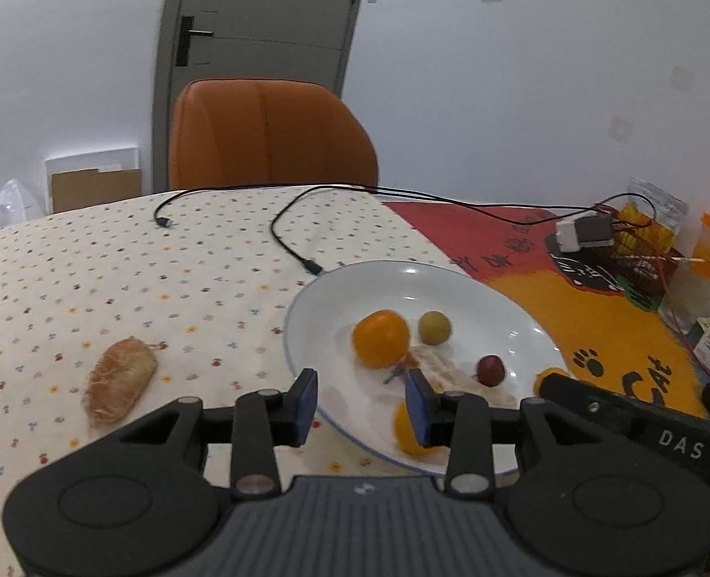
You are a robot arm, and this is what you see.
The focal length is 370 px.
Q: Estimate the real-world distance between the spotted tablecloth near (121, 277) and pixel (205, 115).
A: Just about 35 cm.
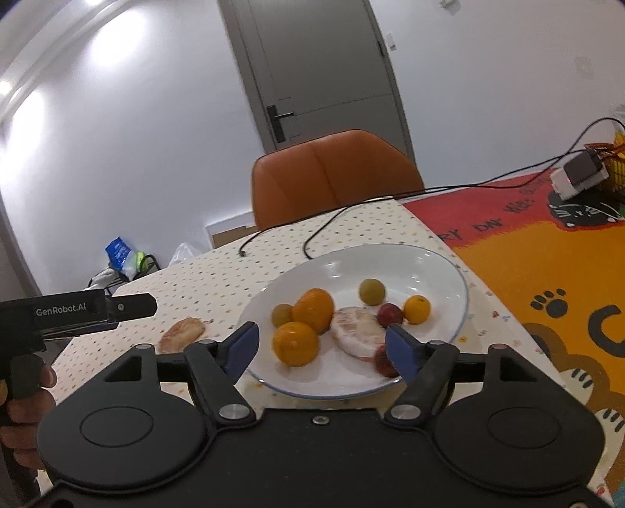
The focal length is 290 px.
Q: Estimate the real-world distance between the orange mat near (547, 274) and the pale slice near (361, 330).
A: Just about 22 cm.
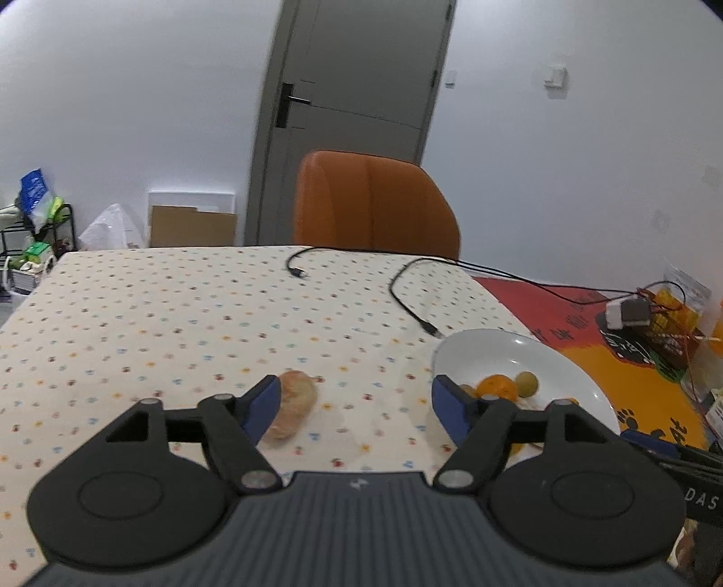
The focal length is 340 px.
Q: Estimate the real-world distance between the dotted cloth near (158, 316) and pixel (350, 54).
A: Just about 160 cm.
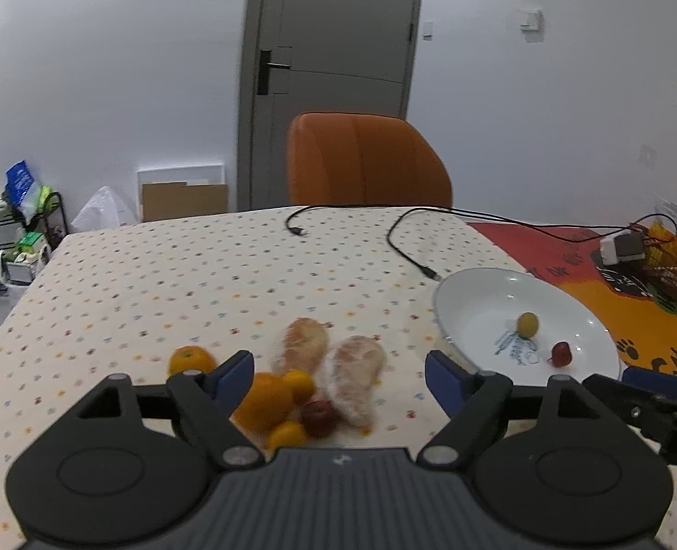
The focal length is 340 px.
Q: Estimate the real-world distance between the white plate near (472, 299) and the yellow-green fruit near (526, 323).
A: Just about 7 cm.
